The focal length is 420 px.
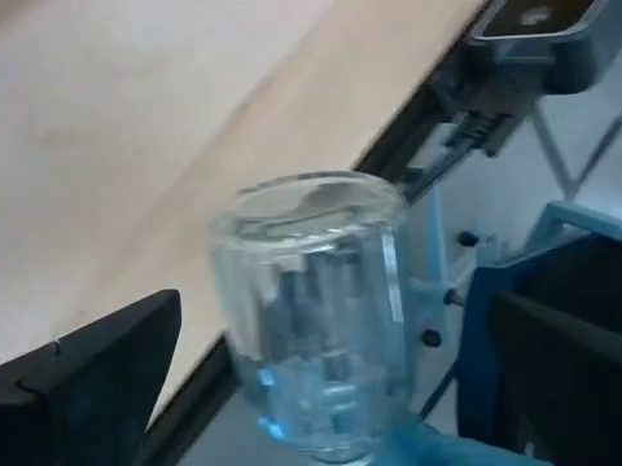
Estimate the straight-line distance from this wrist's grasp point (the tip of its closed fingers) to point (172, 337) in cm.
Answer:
4.3

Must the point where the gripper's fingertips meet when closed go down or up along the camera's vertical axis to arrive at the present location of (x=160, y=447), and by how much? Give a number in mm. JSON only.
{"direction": "down", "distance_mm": 63}

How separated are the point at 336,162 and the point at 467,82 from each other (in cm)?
6.7

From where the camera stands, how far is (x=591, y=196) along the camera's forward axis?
210.5 cm

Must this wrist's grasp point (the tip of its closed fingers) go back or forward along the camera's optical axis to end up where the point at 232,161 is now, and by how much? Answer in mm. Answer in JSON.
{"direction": "forward", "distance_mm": 39}

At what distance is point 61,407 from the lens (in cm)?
6.0

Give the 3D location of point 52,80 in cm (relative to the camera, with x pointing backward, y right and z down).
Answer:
(-11.5, -7.3, -4.3)

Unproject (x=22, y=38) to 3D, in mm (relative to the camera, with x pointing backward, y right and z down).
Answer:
(-110, -77, -52)

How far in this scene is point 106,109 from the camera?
0.407 ft

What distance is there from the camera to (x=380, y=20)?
0.549ft

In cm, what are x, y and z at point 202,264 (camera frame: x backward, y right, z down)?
(-15.2, -3.9, 1.2)

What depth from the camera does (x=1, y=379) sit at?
59mm

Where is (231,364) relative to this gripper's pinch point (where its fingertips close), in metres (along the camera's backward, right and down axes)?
(-0.057, -0.039, 0.033)

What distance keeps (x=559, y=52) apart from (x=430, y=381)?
1504 millimetres

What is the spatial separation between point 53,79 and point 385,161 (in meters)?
0.127

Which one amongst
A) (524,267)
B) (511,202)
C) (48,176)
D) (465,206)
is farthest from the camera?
(511,202)

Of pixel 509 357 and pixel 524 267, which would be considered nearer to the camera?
pixel 509 357

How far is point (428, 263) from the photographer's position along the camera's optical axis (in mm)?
1250

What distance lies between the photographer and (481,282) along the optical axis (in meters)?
0.860

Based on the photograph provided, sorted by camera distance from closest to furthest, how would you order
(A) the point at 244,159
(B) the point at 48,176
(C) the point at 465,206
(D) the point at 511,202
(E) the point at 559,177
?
(B) the point at 48,176 → (A) the point at 244,159 → (C) the point at 465,206 → (D) the point at 511,202 → (E) the point at 559,177

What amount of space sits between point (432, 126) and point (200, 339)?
13.3cm

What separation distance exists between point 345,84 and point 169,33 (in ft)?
0.224

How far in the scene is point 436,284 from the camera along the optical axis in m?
1.220

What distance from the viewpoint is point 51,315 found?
12.9cm

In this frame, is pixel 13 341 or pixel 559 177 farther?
pixel 559 177

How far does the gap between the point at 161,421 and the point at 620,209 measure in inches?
109.19

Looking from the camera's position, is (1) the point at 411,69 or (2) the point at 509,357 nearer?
(2) the point at 509,357
